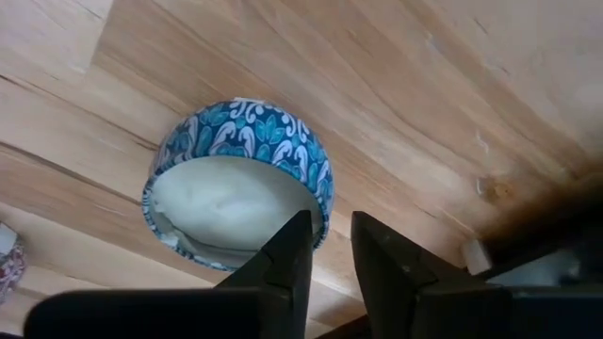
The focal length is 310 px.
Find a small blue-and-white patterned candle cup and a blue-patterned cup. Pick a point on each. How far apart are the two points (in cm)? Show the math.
Small blue-and-white patterned candle cup: at (241, 173), depth: about 10.5 cm
Blue-patterned cup: at (241, 128), depth: about 9.6 cm
Offset across the image: about 1.4 cm
Depth offset = 10.5 - 9.6 = 0.9 cm
Distance = sqrt(offset across the image^2 + depth offset^2) = sqrt(1.4^2 + 0.9^2) = 1.7 cm
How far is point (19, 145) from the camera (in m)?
0.132
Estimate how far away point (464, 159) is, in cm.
14.0
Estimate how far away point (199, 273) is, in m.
0.199
